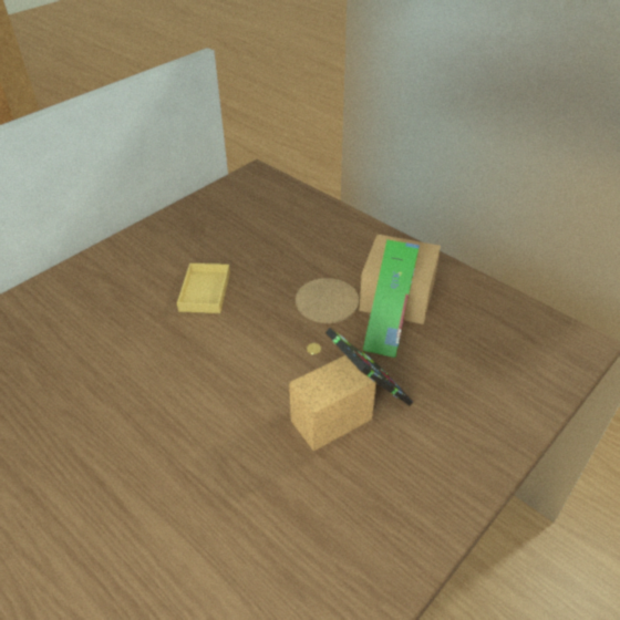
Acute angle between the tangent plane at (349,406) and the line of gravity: 0 degrees
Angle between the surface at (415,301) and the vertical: 0 degrees
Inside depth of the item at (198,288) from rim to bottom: 15 millimetres
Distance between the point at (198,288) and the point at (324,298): 202 millimetres
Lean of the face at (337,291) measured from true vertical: 90 degrees
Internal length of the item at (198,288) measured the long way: 91 millimetres
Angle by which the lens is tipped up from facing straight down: 46 degrees
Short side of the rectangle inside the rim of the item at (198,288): 60 millimetres
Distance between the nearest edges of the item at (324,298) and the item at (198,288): 113 millimetres
